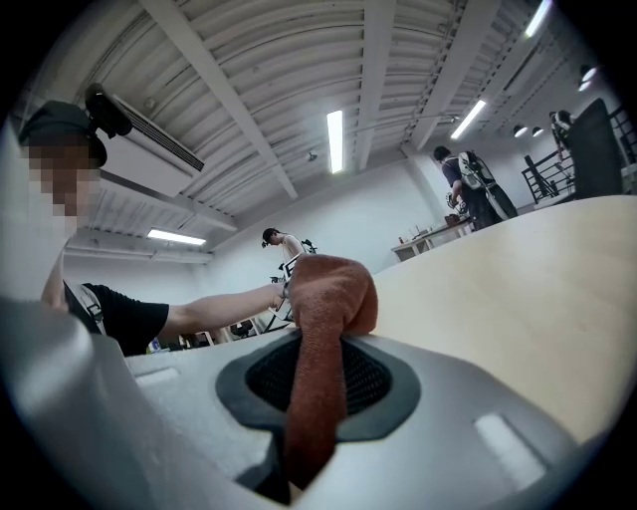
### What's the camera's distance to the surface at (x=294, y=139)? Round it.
212 centimeters

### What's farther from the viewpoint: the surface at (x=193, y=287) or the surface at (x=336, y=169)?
The surface at (x=193, y=287)

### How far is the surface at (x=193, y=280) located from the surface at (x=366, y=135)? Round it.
561 centimeters

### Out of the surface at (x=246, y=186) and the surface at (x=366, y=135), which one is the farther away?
The surface at (x=246, y=186)

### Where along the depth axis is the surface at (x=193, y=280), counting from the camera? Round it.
364 centimeters

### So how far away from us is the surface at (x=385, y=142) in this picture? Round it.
290 centimeters

